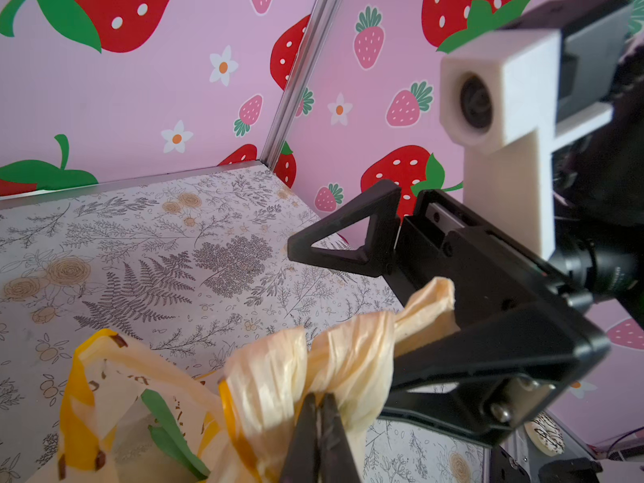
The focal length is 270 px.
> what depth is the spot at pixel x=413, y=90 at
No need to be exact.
55 cm
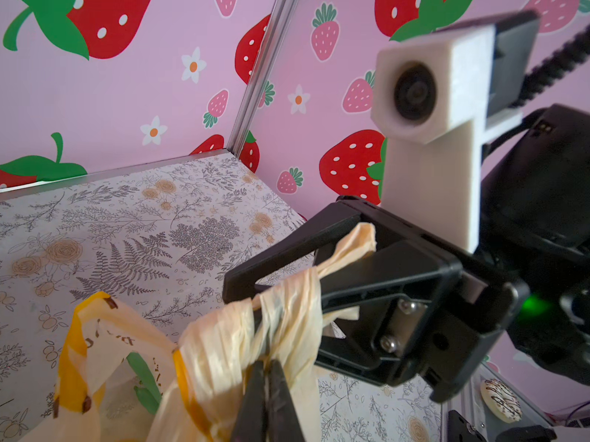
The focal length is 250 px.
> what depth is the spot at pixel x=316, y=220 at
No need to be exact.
14 cm
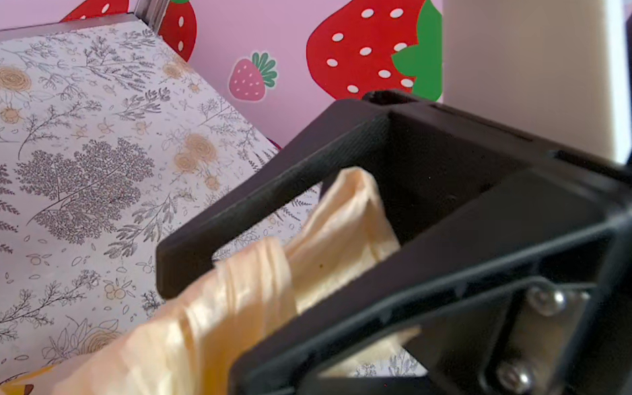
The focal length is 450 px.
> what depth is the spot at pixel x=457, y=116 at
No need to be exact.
14 cm
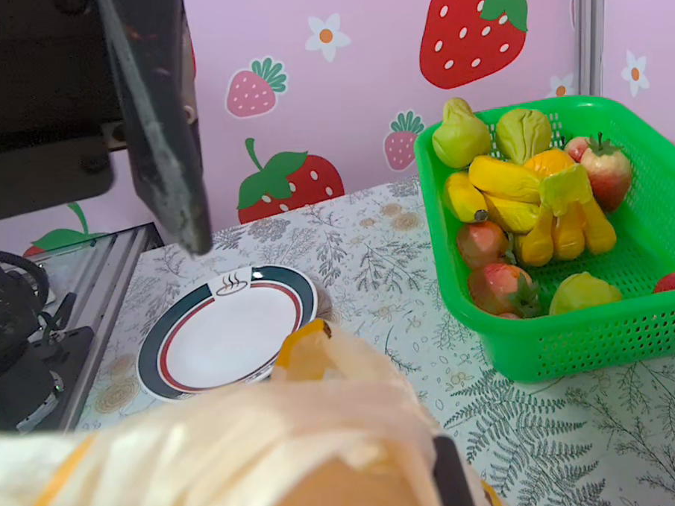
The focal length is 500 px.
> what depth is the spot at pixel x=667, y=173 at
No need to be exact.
45 cm
